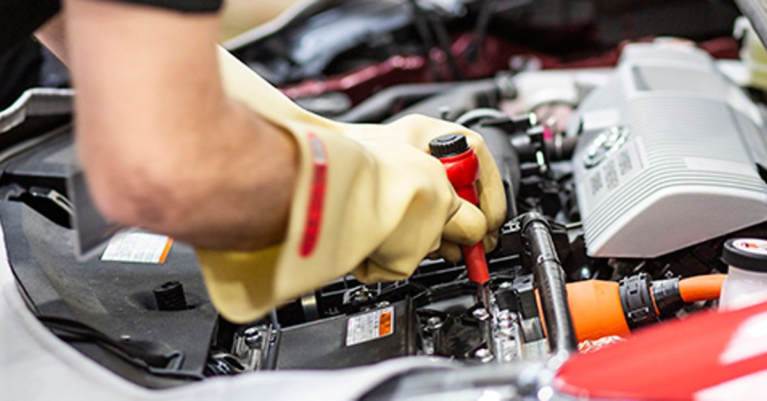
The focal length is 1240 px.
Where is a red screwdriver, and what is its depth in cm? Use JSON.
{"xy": [464, 188], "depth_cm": 116.9}
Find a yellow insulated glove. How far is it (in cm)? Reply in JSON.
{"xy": [349, 204], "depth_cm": 98.6}
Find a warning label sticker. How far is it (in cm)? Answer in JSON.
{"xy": [137, 248], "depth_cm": 128.3}
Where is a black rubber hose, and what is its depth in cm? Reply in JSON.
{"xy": [550, 283], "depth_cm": 111.2}
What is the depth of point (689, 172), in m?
1.261
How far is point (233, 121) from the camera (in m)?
0.907
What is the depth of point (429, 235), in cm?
107.5
